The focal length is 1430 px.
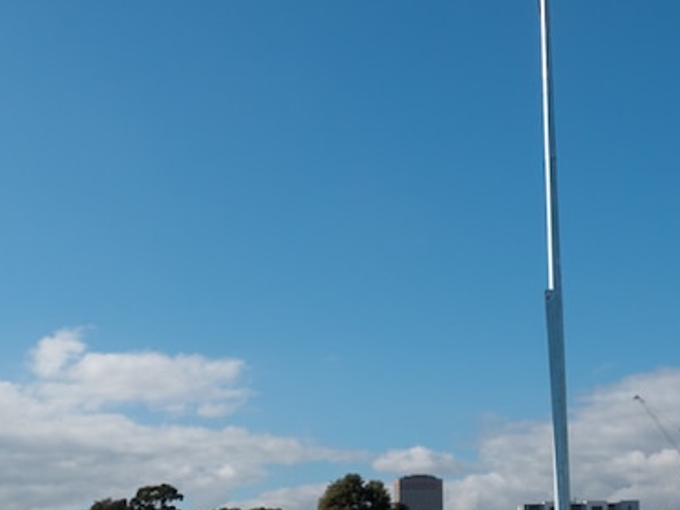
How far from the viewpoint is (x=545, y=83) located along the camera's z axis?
1687 centimetres

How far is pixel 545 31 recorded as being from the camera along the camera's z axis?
17.1m

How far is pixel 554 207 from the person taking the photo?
632 inches

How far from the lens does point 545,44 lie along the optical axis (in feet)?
56.0
